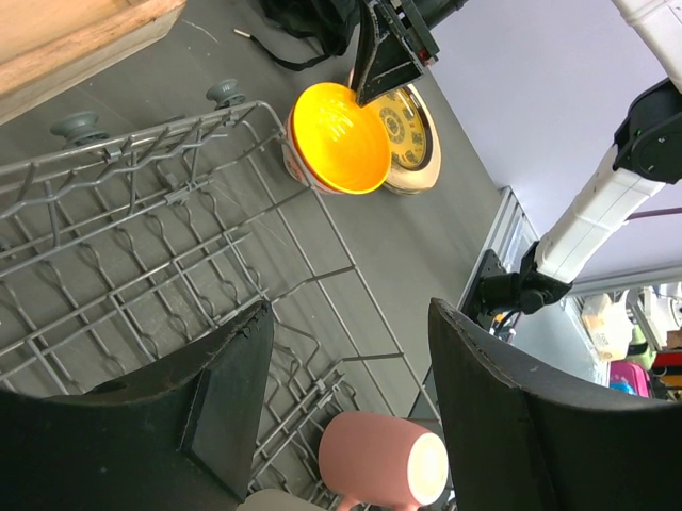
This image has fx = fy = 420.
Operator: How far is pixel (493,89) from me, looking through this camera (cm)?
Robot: about 79.2cm
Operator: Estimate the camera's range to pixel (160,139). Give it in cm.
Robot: about 30.0cm
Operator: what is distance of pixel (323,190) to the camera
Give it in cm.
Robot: about 44.1cm
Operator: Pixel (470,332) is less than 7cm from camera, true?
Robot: no
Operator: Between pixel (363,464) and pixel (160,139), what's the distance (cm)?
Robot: about 31.6cm
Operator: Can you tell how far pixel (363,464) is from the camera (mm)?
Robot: about 367mm
